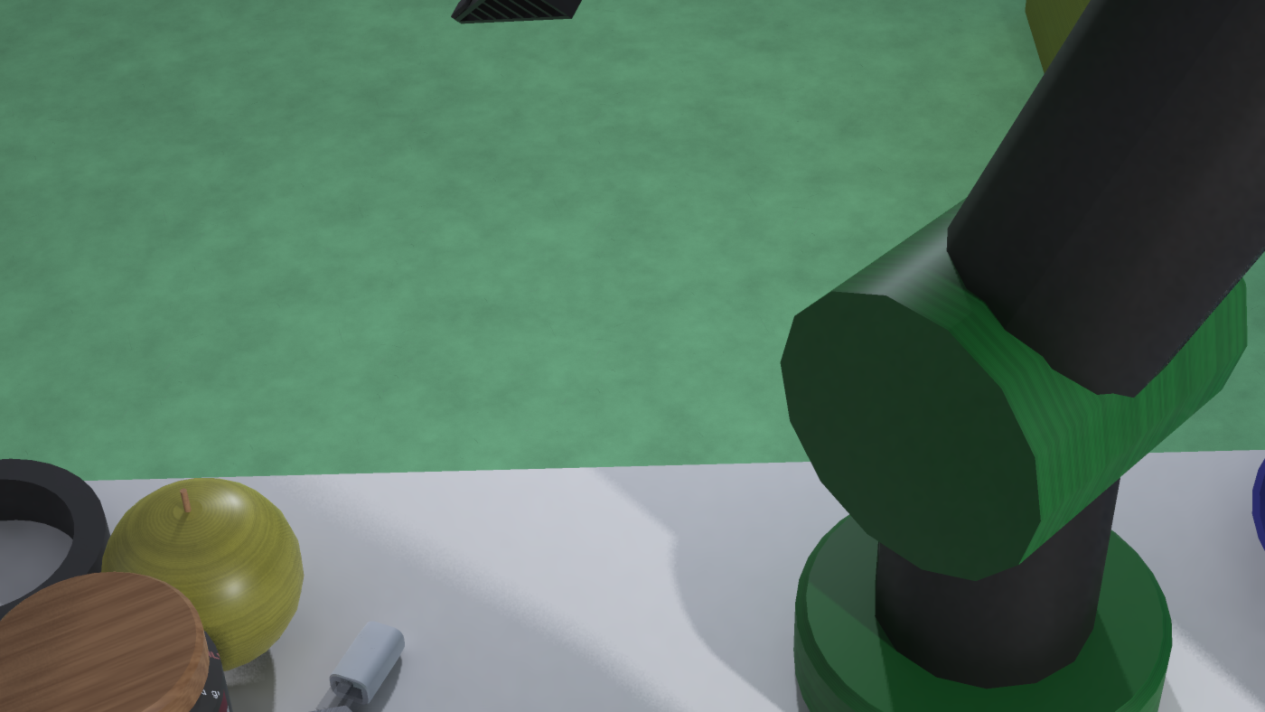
Which is the more faraway one, pixel x=978, y=163 or pixel x=888, y=672?
Answer: pixel x=978, y=163
What is the distance between the camera and pixel x=199, y=66?
Answer: approximately 2.73 m
For this image, determine the depth of pixel x=397, y=145.
Answer: approximately 2.58 m
Where along the depth axis is pixel x=465, y=688, counting from the camera?
Answer: approximately 0.78 m
distance from camera to pixel x=604, y=426?
Answer: approximately 2.16 m
Say the depth of pixel x=240, y=407.
Answer: approximately 2.20 m
